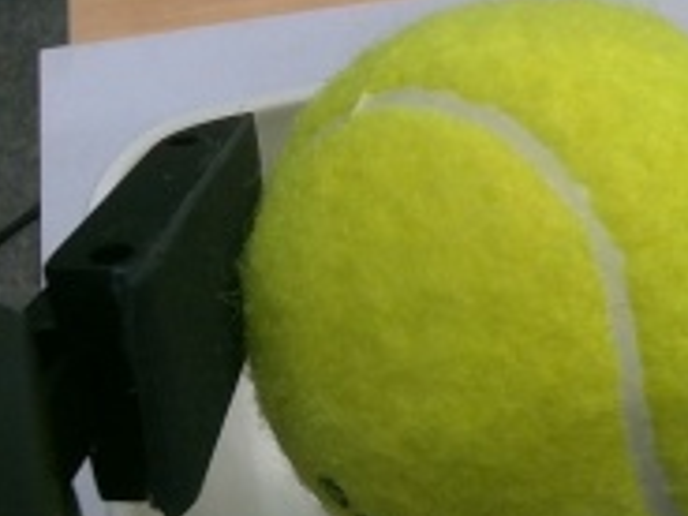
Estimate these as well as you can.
Q: what is distance of the surface at <645, 162> to the camera
In inches, please.
A: 2.9
Q: Is the yellow tennis ball at <536, 289> less than 2.3 inches out from the lens? Reply YES or NO.
A: NO
Q: What's the depth of the surface at <596, 166> in this frame? In inches, please.
A: 2.9
